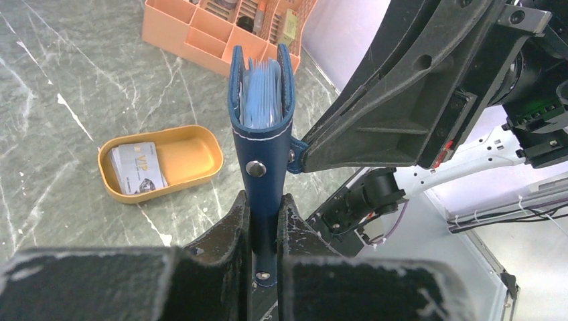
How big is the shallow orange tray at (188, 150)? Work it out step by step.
True span ≈ 19.4 cm
Edge pixels: (102, 176), (219, 147)
Span in pixels = sqrt((219 - 102)^2 + (176 - 147)^2) = 121 px
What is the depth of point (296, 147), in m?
0.149
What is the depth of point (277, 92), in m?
0.103
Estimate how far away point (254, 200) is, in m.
0.110
